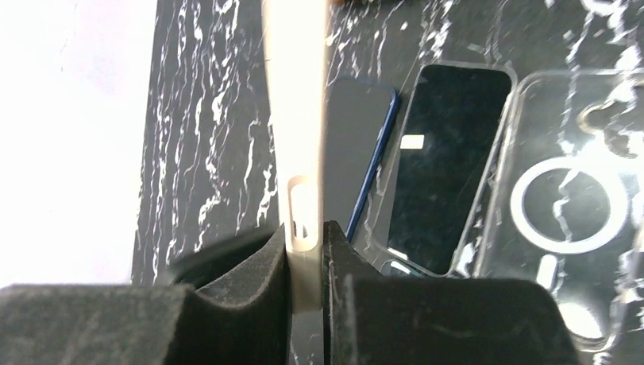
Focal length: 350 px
Input: Camera distance of the cream-white phone case at (296, 113)? Report lengths in centimeters.
Output: Roughly 8.8 centimeters.
Input: Measured from the camera, is point (576, 162) farther than point (396, 113)? Return a boolean.
Output: False
Input: Depth reading at point (17, 208)? Report lengths in centimeters.
Output: Roughly 55.3 centimeters.
Input: Depth-wise, which is further back, point (539, 126) or point (258, 222)?
Output: Point (258, 222).
Input: What's the range from the camera to point (437, 82)? Report lengths in centimeters.
Output: Roughly 24.9 centimeters.
Input: What depth does the camera see point (638, 137) at? Report lengths in centimeters.
Output: Roughly 17.7 centimeters.
